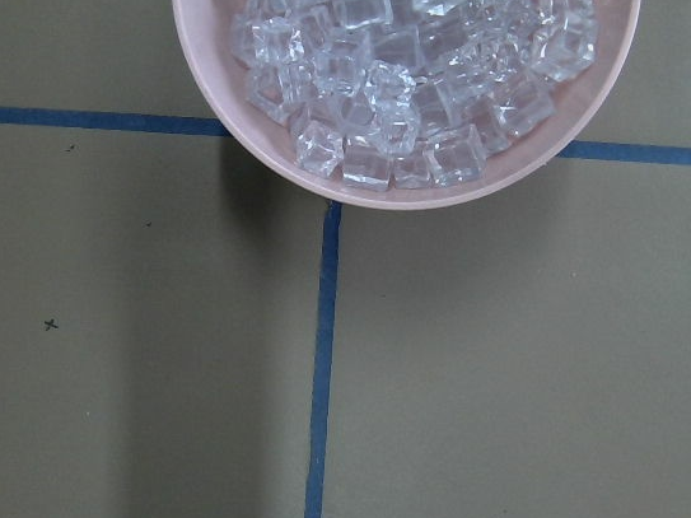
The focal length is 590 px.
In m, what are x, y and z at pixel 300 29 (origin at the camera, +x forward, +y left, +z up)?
(0.294, 0.022, 0.114)

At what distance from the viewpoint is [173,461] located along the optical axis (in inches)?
14.11

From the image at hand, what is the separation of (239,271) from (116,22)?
167mm

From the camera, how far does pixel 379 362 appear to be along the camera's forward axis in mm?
355

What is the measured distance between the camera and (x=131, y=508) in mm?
359

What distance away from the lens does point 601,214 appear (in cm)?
35.1

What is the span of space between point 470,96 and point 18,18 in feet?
0.901

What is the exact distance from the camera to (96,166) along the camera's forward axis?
35.7 cm

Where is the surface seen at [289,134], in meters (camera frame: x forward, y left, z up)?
(0.297, 0.028, 0.063)

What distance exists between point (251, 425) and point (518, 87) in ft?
0.800

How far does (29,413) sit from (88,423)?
37 millimetres

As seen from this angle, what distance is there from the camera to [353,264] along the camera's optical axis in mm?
354

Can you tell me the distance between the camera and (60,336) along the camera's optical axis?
1.178 feet

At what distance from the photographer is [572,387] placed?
1.157 feet

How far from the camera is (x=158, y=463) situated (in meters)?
0.359

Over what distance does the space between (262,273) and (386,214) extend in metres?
0.082

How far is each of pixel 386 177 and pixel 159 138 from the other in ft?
0.488

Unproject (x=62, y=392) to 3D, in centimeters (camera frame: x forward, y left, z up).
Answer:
(35.9, 17.3, -8.2)
